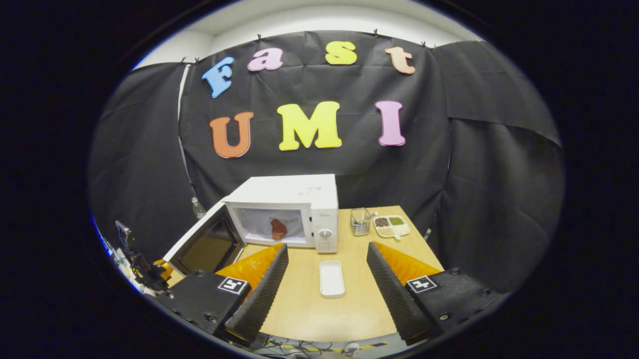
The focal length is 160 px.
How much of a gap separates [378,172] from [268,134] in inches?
27.87

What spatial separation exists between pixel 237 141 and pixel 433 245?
1.808 m

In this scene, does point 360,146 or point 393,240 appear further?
point 360,146

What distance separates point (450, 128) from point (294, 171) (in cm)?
108.6

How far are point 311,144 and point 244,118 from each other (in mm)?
462

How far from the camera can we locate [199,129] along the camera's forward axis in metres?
0.799

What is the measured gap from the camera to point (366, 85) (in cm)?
73.8

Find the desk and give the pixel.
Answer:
(319, 309)

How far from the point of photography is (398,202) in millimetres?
994

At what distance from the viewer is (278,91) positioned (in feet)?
2.538

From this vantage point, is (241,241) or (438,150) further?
(438,150)

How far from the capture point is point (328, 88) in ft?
2.522

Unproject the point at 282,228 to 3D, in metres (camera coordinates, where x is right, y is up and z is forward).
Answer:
(-0.169, -0.217, 0.648)

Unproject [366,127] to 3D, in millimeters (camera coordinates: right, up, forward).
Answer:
(254, 362, 837)

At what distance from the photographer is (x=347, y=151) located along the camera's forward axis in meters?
0.895

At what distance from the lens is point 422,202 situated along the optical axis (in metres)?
0.980

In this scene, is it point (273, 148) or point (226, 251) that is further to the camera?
point (273, 148)

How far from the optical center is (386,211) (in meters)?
0.855
